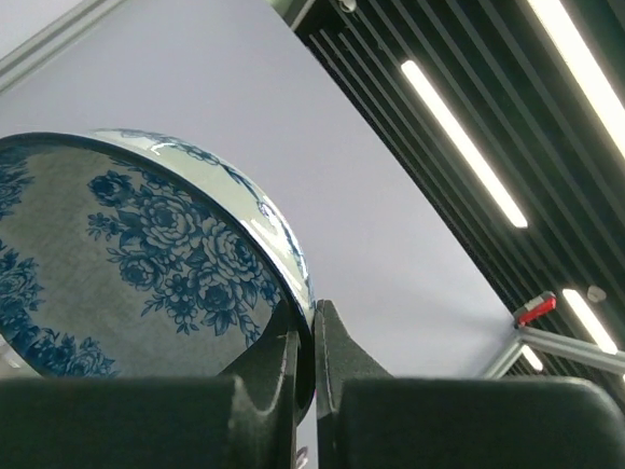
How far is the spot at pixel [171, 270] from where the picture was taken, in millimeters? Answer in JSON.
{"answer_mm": 171}
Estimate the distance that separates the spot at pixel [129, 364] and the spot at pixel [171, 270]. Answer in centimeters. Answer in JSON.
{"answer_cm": 4.3}
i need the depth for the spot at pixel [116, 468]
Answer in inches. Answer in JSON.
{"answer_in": 1.2}
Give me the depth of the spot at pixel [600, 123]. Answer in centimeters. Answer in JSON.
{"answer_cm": 174.3}
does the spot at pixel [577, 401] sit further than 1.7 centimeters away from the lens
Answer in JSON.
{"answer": true}
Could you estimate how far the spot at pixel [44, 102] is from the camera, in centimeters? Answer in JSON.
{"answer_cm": 74.8}
